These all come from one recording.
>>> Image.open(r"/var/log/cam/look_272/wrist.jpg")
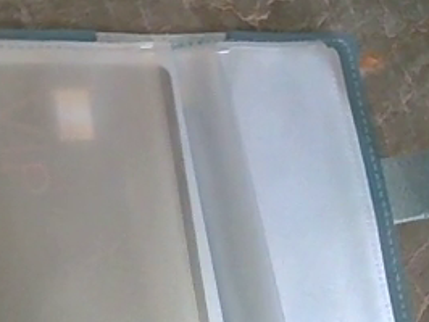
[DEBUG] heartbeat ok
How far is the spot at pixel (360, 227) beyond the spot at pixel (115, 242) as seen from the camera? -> 6.6 centimetres
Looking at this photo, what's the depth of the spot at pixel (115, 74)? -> 13.4 centimetres
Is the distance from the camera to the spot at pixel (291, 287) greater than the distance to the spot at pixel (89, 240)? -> yes
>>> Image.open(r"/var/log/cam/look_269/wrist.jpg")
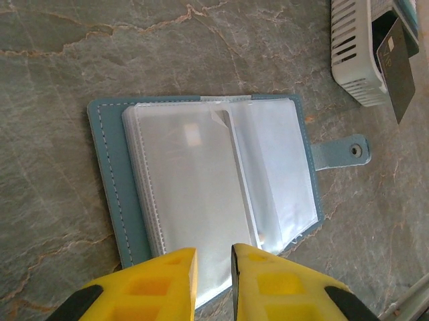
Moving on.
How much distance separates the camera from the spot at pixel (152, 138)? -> 11.3 centimetres
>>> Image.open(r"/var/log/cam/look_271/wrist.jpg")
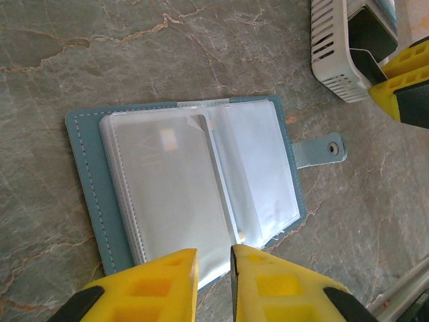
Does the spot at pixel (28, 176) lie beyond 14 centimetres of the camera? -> no
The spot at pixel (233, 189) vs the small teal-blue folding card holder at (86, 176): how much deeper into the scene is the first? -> 4.8 centimetres
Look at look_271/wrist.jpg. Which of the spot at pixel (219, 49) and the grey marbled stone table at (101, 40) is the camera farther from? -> the spot at pixel (219, 49)
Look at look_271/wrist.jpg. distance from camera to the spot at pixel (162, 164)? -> 12.9 centimetres
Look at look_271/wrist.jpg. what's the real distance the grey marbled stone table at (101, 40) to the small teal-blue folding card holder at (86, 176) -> 7.0 centimetres
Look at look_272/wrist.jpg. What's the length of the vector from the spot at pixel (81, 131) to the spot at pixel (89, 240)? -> 2.2 centimetres
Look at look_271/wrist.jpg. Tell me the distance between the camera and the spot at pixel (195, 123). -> 14.5 centimetres
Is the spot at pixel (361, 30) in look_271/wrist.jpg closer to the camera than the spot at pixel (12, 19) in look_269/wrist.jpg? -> no
